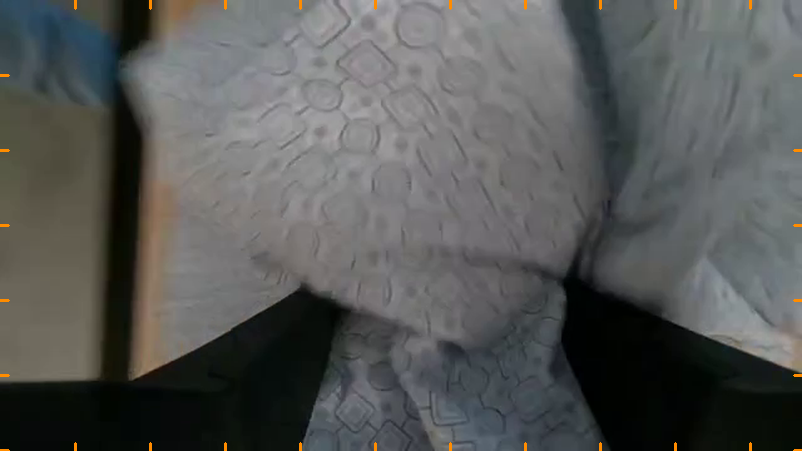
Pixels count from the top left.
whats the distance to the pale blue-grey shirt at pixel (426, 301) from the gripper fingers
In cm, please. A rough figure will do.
2 cm.

